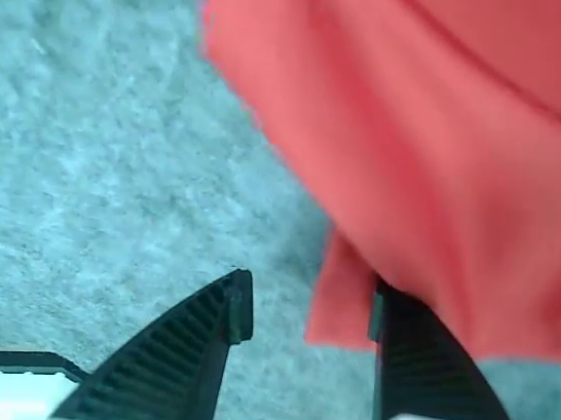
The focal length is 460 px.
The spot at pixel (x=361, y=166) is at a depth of 4.1 in.
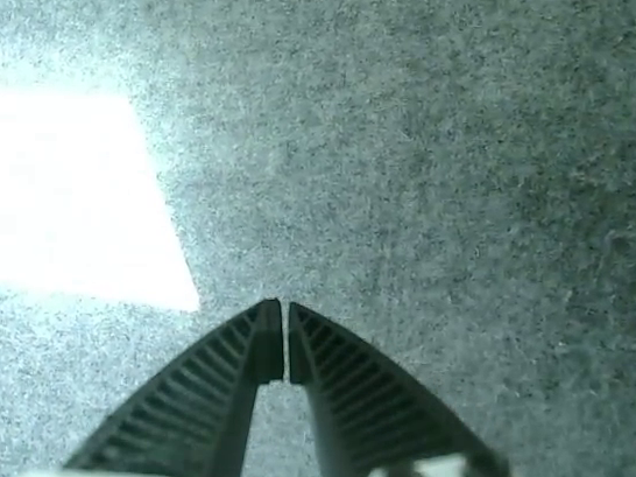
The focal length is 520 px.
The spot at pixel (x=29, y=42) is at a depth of 13.7 in.
